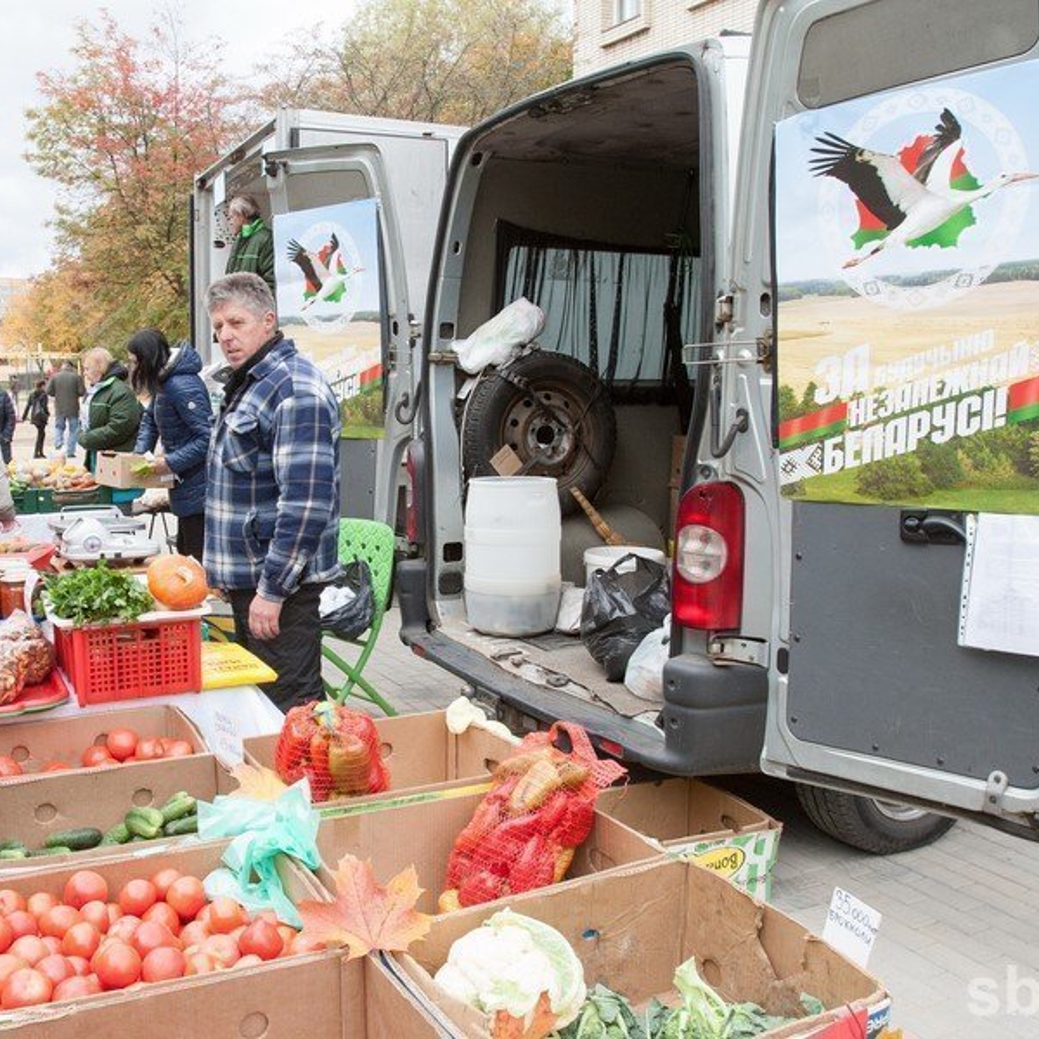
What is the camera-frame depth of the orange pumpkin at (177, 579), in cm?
329.9
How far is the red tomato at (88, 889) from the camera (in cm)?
221.1
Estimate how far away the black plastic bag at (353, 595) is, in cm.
464.5
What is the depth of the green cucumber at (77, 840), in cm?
260.0
